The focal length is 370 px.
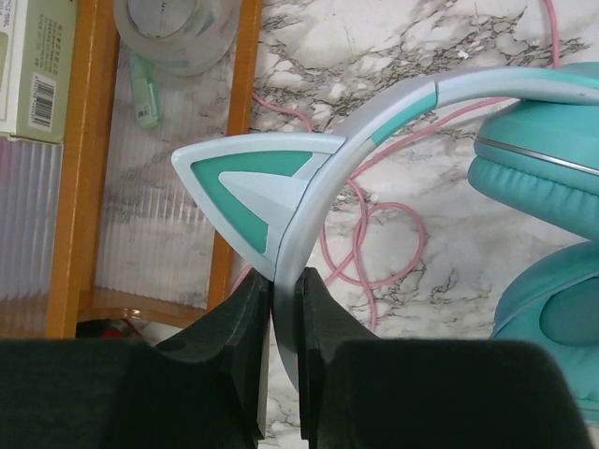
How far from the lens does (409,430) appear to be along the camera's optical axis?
2.9 centimetres

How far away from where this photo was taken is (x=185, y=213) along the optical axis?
392 millimetres

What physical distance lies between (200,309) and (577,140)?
35.0 centimetres

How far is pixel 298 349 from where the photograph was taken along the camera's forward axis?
128 millimetres

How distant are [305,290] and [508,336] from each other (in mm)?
127

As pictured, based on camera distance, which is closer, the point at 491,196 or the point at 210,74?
the point at 491,196

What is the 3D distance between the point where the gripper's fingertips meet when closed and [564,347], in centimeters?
13.3

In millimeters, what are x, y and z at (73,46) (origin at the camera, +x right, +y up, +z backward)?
(-148, 118, -235)

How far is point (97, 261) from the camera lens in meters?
0.414

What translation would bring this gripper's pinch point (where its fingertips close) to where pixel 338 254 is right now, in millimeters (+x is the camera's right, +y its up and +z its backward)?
(40, -5, -197)

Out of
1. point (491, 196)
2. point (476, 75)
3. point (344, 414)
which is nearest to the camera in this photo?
point (344, 414)

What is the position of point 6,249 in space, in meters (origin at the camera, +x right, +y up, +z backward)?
(-0.218, -0.015, -0.266)

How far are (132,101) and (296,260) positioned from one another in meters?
0.366

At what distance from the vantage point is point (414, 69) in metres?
0.327

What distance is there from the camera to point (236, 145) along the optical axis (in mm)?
110

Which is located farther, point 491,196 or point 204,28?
point 204,28

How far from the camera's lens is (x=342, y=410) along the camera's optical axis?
3.4cm

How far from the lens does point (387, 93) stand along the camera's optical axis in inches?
4.62

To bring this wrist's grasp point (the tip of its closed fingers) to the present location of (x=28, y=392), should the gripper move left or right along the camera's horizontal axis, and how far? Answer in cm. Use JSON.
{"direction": "left", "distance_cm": 1.6}

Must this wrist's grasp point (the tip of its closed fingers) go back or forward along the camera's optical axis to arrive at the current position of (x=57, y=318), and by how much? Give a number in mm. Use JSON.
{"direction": "forward", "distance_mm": 88}

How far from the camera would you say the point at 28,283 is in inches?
10.25

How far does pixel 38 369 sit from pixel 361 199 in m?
0.315

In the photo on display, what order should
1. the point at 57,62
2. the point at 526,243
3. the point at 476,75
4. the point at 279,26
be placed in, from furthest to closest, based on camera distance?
the point at 279,26 → the point at 526,243 → the point at 57,62 → the point at 476,75

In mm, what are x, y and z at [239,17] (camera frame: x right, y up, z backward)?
(-62, 207, -355)

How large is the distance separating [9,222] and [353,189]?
27.4cm

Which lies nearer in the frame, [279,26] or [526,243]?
[526,243]

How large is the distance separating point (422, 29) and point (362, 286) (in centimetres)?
23.7
